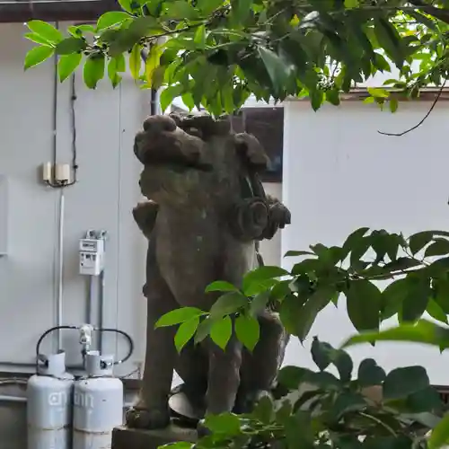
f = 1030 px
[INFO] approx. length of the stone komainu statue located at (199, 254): 1.18 metres.
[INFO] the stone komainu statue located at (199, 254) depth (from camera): 4.07 metres.
